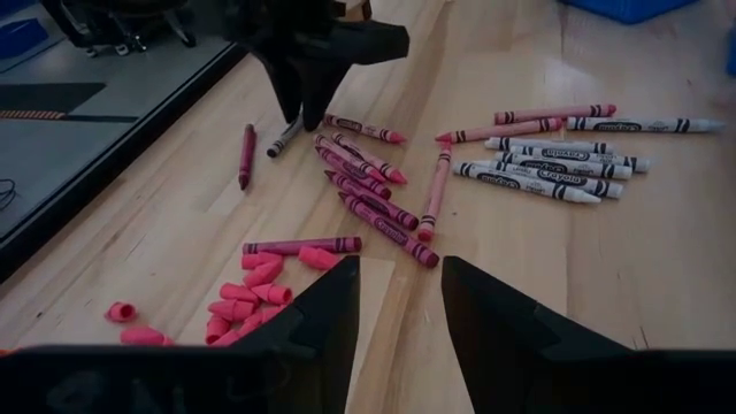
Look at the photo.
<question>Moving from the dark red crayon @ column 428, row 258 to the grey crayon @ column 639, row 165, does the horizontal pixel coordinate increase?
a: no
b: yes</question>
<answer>b</answer>
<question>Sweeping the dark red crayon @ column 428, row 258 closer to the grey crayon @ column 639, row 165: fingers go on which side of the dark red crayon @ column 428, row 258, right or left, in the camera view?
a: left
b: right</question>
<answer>a</answer>
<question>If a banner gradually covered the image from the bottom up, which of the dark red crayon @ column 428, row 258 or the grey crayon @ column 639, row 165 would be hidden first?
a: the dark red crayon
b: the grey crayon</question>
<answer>a</answer>
